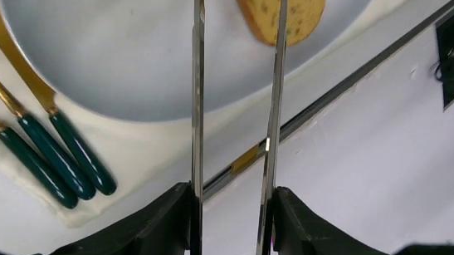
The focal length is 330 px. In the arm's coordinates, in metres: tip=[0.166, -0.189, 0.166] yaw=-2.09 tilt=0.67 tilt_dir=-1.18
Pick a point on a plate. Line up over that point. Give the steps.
Plate: at (100, 22)
Spot straight below the gripper: (166, 123)
Error right in the picture ≈ -0.036 m
Error up in the picture ≈ 0.074 m
Picture right, in the arm's axes = (cos(yaw), sin(yaw)) = (cos(-2.09), sin(-2.09)) = (-0.496, -0.868)
Picture up, in the arm's axes = (-sin(yaw), cos(yaw)) = (0.868, -0.496)
Move = error right × picture right + error up × picture up = -0.036 × (-0.496, -0.868) + 0.074 × (0.868, -0.496) = (0.082, -0.005) m
Target = tip + move = (0.166, -0.189) + (0.082, -0.005) = (0.248, -0.194) m
Length of the move = √(0.082² + (-0.005)²) = 0.082 m
Lined up already (within 0.02 m)? 0.082 ≥ 0.02, so no
